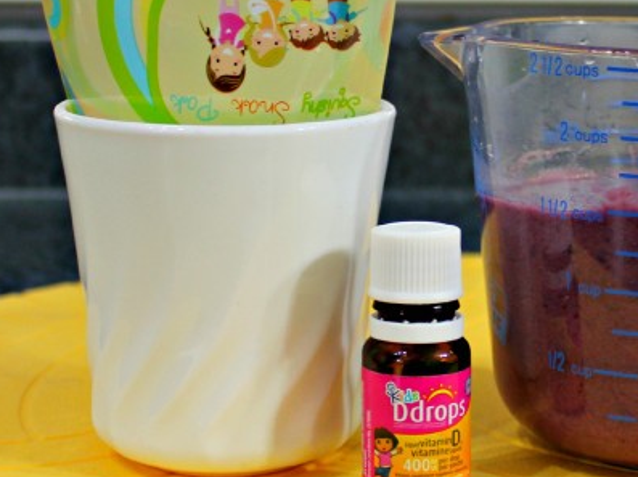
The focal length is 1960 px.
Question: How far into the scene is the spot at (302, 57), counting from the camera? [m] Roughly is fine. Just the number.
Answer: 0.46

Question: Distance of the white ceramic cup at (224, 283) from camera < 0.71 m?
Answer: yes

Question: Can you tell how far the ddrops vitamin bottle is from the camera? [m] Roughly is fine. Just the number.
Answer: 0.45

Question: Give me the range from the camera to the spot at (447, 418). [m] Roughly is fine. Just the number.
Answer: 0.45

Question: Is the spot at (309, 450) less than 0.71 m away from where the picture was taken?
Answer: yes

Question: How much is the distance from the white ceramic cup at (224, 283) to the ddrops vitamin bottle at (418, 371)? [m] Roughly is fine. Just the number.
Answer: 0.05

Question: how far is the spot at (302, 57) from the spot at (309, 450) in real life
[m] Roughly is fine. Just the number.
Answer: 0.10

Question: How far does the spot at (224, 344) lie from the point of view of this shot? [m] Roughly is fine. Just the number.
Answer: 0.47

